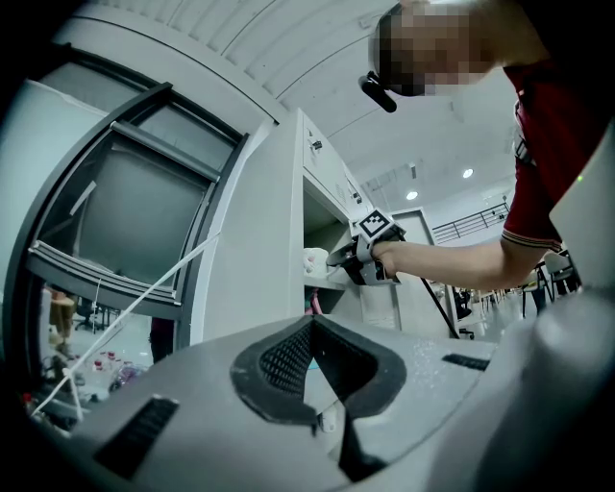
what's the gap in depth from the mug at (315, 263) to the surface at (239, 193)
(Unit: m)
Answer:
0.140 metres behind.
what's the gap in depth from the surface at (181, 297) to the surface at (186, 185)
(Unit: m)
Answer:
0.228 metres behind.
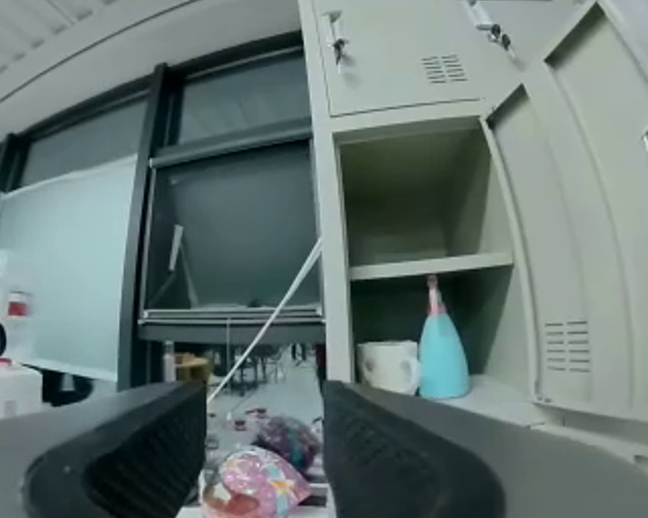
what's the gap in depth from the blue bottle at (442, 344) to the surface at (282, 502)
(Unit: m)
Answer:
0.295 metres behind.
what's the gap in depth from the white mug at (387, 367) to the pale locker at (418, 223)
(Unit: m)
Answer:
0.377 metres behind.
